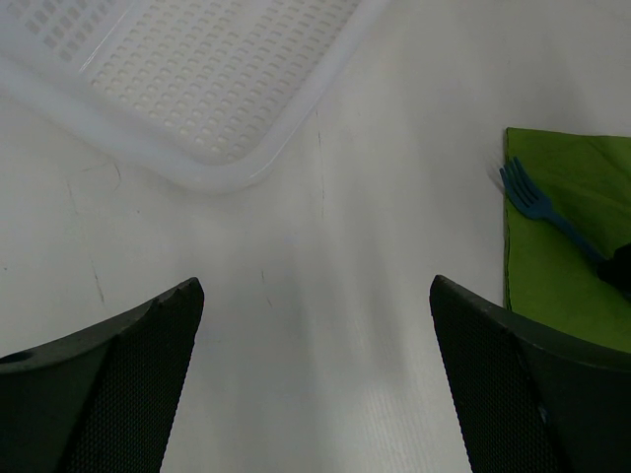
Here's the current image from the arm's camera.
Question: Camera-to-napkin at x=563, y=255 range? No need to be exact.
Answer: 27 cm

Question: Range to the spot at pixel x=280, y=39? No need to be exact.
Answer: 32 cm

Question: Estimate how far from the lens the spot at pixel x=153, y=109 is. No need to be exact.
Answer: 31 cm

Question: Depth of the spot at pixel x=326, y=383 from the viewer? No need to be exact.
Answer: 26 cm

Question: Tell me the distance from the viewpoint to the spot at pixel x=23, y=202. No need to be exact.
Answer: 31 cm

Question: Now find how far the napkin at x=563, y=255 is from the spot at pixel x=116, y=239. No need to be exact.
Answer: 33 cm

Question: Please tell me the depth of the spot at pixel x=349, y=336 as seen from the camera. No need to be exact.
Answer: 26 cm

